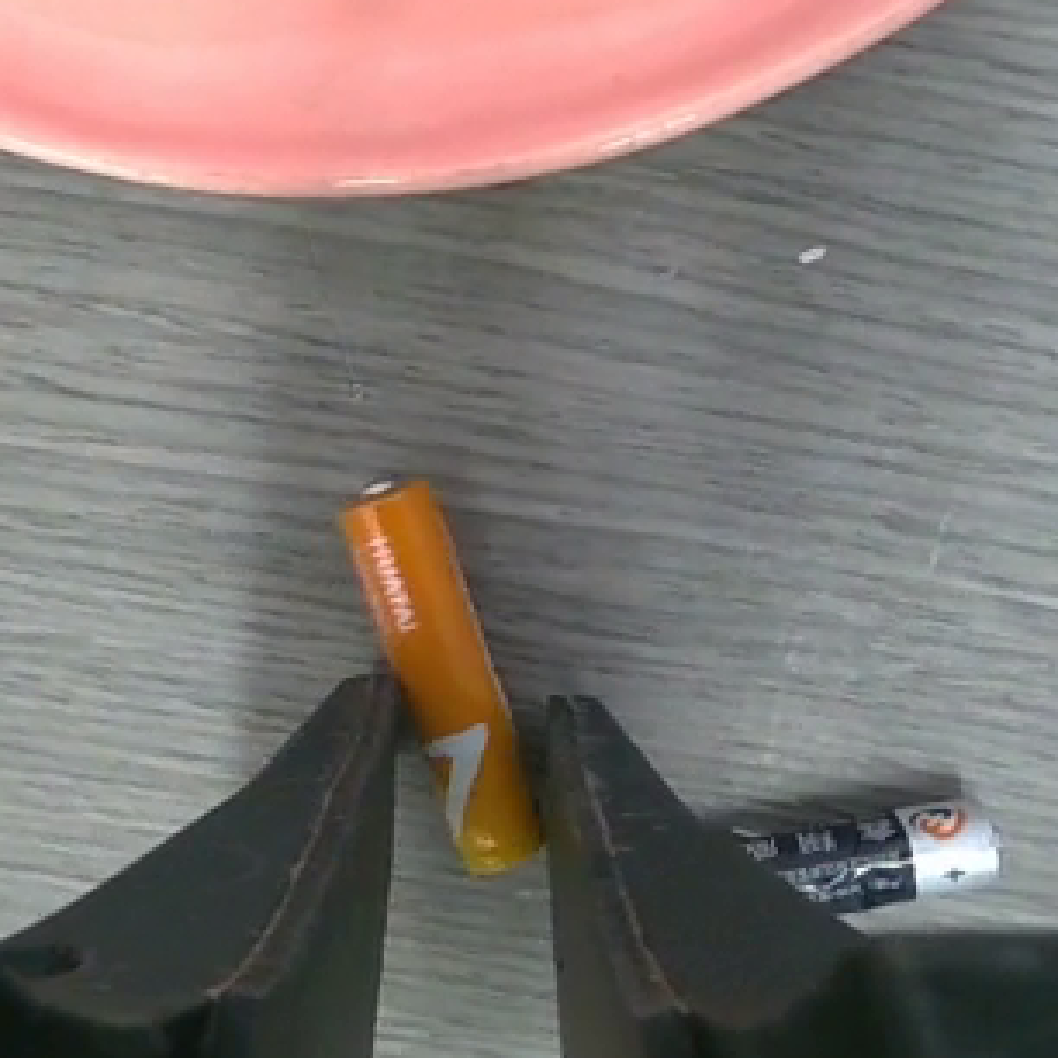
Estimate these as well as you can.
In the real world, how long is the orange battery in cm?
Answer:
4.4 cm
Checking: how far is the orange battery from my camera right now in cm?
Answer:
14.3 cm
